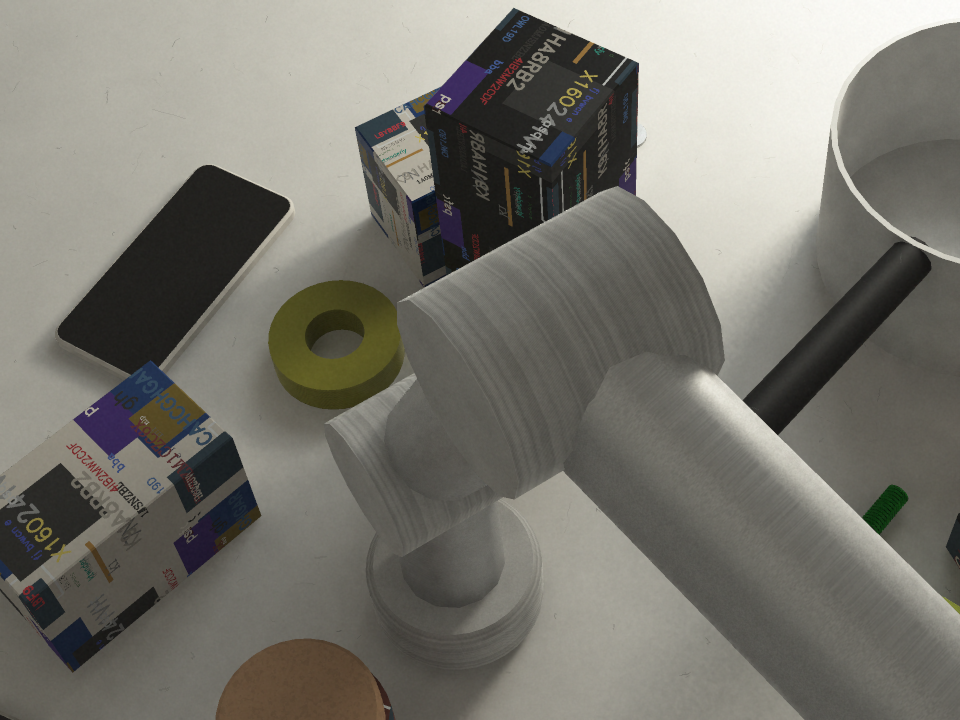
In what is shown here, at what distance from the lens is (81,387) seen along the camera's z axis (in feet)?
2.88

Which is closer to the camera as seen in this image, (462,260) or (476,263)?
(476,263)

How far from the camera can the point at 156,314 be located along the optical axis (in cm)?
89.2

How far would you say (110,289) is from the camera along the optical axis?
0.90m

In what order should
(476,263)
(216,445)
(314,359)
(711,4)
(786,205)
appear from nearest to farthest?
(476,263)
(216,445)
(314,359)
(786,205)
(711,4)

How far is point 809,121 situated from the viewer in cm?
95.0

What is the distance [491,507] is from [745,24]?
1.407 ft

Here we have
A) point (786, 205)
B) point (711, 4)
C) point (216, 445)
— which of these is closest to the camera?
point (216, 445)

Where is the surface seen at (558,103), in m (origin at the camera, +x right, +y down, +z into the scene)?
(0.034, -0.111, 0.703)

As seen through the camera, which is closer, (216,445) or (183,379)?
(216,445)

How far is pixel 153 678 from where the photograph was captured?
78.1 centimetres

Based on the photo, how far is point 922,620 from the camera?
41.7cm

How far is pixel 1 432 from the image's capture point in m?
0.86

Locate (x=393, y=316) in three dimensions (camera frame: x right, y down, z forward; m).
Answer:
(-0.046, -0.023, 0.868)

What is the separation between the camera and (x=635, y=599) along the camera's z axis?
78.7 centimetres

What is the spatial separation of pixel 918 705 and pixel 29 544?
0.45 meters

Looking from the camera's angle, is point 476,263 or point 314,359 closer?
point 476,263

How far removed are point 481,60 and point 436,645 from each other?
26.7cm

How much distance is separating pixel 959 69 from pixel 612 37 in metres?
0.22

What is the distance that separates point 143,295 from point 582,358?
51.7 cm

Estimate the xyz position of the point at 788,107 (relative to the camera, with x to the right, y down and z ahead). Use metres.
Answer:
(0.182, -0.149, 0.957)

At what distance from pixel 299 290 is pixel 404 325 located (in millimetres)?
451

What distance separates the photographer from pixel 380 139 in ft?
2.83
